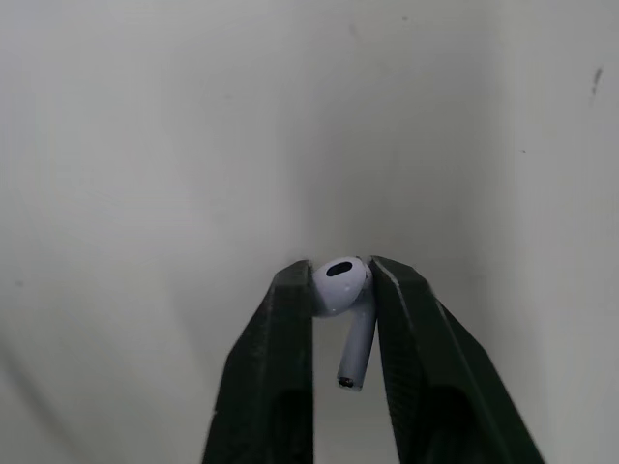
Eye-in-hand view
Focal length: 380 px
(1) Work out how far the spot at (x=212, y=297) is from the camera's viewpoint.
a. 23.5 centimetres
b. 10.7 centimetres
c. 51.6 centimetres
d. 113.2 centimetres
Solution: b
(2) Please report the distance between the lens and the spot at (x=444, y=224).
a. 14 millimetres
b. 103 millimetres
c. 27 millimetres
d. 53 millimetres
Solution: b
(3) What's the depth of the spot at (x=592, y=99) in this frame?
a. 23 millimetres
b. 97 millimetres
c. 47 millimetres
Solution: b
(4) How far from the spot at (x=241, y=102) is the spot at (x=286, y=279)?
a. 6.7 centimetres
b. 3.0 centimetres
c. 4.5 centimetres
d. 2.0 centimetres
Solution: c
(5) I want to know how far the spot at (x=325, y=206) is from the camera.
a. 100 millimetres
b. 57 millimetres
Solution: a
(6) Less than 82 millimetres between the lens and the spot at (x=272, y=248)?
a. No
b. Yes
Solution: a
